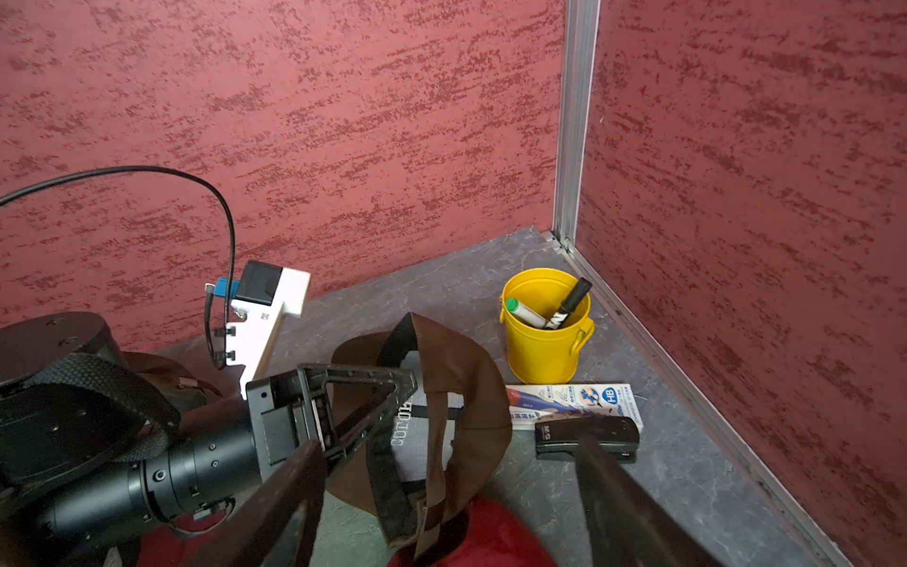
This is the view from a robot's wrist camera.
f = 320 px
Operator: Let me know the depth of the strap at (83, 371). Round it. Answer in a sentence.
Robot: I'd estimate 15 centimetres.
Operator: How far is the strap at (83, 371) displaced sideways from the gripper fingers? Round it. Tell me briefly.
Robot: 18 centimetres left, approximately.
